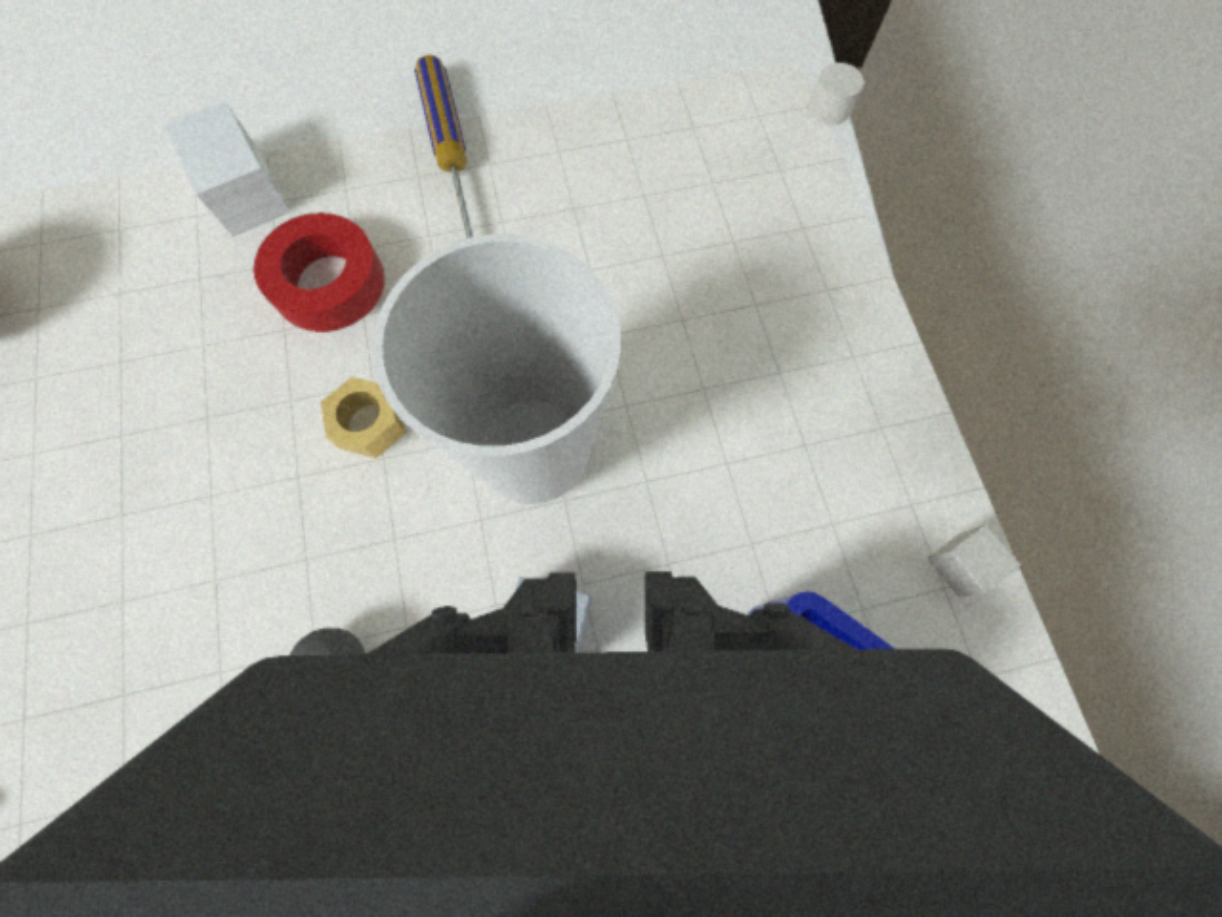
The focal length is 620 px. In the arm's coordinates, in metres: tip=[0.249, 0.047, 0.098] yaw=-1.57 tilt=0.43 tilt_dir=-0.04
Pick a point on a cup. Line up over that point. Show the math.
Cup: pixel (501, 360)
Spot straight below the gripper: (604, 628)
Gap right in the picture ≈ -0.045 m
Gap up in the picture ≈ 0.111 m
Picture right, in the arm's axes = (cos(yaw), sin(yaw)) = (cos(-1.57), sin(-1.57)) = (0.001, -1.000)
Picture up, in the arm's axes = (-sin(yaw), cos(yaw)) = (1.000, 0.001)
Move = gap right × picture right + gap up × picture up = -0.045 × (0.001, -1.000) + 0.111 × (1.000, 0.001) = (0.111, 0.045) m
New position = tip + move = (0.249, 0.047) + (0.111, 0.045) = (0.360, 0.092) m
Length of the move = √(0.111² + 0.045²) = 0.120 m
Already lined up (within 0.02 m)? 0.120 ≥ 0.02, so no
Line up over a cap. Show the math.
Cap: pixel (835, 94)
Spot straight below the gripper: (604, 628)
Gap right in the picture ≈ 0.130 m
Gap up in the picture ≈ 0.288 m
Picture right, in the arm's axes = (cos(yaw), sin(yaw)) = (cos(-1.57), sin(-1.57)) = (0.001, -1.000)
Picture up, in the arm's axes = (-sin(yaw), cos(yaw)) = (1.000, 0.001)
Move = gap right × picture right + gap up × picture up = 0.130 × (0.001, -1.000) + 0.288 × (1.000, 0.001) = (0.288, -0.130) m
New position = tip + move = (0.249, 0.047) + (0.288, -0.130) = (0.537, -0.083) m
Length of the move = √(0.288² + (-0.130)²) = 0.316 m
Already lined up (within 0.02 m)? 0.316 ≥ 0.02, so no
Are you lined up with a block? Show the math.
Block: pixel (972, 562)
Spot straight below the gripper: (604, 628)
Gap right in the picture ≈ 0.159 m
Gap up in the picture ≈ 0.026 m
Picture right, in the arm's axes = (cos(yaw), sin(yaw)) = (cos(-1.57), sin(-1.57)) = (0.001, -1.000)
Picture up, in the arm's axes = (-sin(yaw), cos(yaw)) = (1.000, 0.001)
Move = gap right × picture right + gap up × picture up = 0.159 × (0.001, -1.000) + 0.026 × (1.000, 0.001) = (0.026, -0.159) m
New position = tip + move = (0.249, 0.047) + (0.026, -0.159) = (0.275, -0.112) m
Length of the move = √(0.026² + (-0.159)²) = 0.161 m
Lined up (within 0.02 m)? 0.161 ≥ 0.02, so no
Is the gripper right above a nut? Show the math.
Nut: pixel (348, 407)
Spot straight below the gripper: (604, 628)
Gap right in the picture ≈ -0.124 m
Gap up in the picture ≈ 0.103 m
Picture right, in the arm's axes = (cos(yaw), sin(yaw)) = (cos(-1.57), sin(-1.57)) = (0.001, -1.000)
Picture up, in the arm's axes = (-sin(yaw), cos(yaw)) = (1.000, 0.001)
Move = gap right × picture right + gap up × picture up = -0.124 × (0.001, -1.000) + 0.103 × (1.000, 0.001) = (0.103, 0.124) m
New position = tip + move = (0.249, 0.047) + (0.103, 0.124) = (0.352, 0.171) m
Length of the move = √(0.103² + 0.124²) = 0.161 m
Lined up (within 0.02 m)? 0.161 ≥ 0.02, so no
